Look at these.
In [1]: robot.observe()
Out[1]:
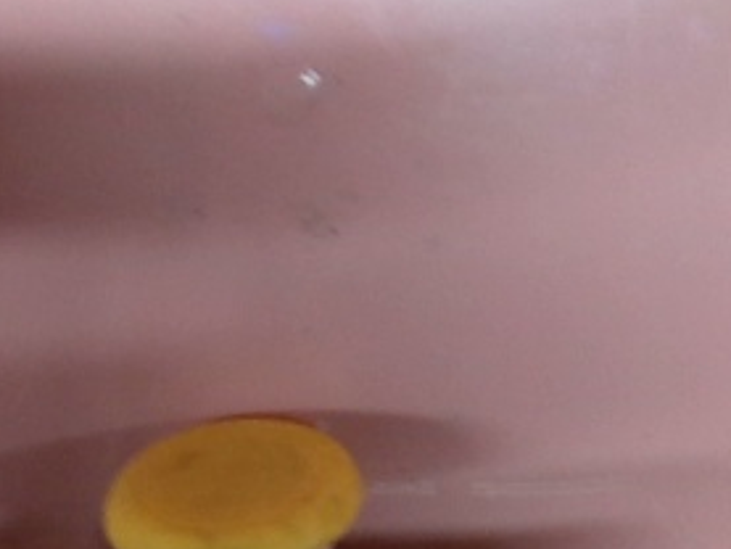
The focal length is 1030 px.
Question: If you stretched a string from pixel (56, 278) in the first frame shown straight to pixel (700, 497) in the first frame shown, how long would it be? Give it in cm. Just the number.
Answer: 11.5

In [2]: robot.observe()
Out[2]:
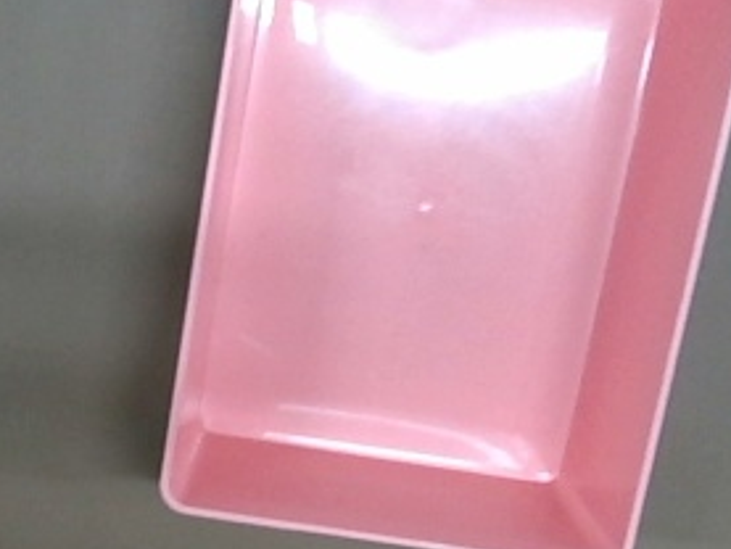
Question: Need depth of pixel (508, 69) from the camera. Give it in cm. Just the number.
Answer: 57.8

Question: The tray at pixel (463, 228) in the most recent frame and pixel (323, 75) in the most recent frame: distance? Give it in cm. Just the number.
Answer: 11.8

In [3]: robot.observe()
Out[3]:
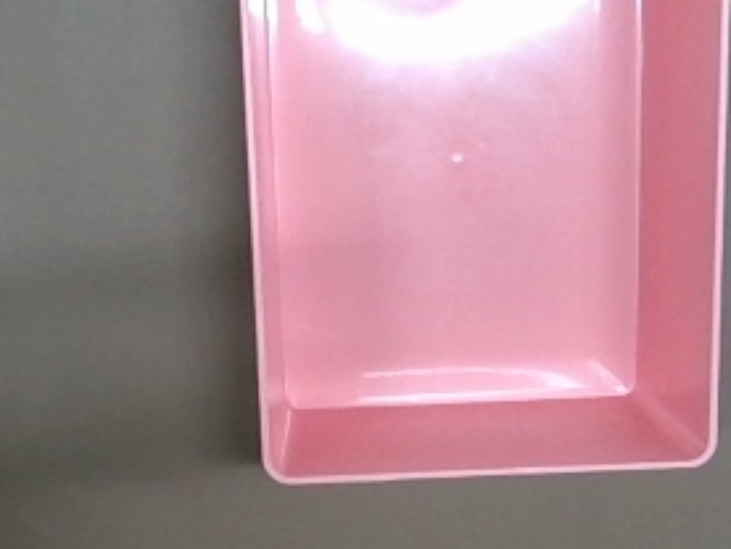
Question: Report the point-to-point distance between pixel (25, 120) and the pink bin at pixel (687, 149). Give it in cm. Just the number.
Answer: 37.7

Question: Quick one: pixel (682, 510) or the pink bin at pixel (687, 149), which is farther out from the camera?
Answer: pixel (682, 510)

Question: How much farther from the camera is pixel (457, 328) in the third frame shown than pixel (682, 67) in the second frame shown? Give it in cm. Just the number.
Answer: 9.1

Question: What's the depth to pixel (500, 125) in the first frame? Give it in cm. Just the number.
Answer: 16.0

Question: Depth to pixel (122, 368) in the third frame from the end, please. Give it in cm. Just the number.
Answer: 16.8

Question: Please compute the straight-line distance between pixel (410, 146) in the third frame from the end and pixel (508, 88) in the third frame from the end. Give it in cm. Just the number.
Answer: 1.7

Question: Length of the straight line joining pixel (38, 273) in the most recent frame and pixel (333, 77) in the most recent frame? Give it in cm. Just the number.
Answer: 21.5

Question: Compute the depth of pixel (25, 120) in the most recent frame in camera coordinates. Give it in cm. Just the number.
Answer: 59.6

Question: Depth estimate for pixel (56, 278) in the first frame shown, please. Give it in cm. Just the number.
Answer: 16.3

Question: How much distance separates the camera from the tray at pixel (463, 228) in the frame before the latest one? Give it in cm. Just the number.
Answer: 59.1

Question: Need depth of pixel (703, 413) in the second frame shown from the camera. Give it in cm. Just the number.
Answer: 62.2

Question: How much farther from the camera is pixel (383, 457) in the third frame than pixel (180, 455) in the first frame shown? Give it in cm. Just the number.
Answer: 40.6

